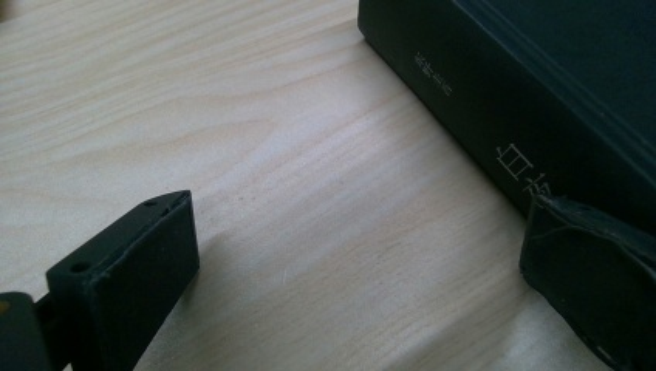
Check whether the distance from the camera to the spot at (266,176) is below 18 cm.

yes

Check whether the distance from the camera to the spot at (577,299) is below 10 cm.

yes

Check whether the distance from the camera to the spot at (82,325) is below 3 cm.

no

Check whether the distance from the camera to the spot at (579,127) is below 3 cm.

no

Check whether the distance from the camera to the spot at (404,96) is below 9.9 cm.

no

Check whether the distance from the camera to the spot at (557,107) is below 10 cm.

yes

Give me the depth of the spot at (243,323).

around 9.2 cm

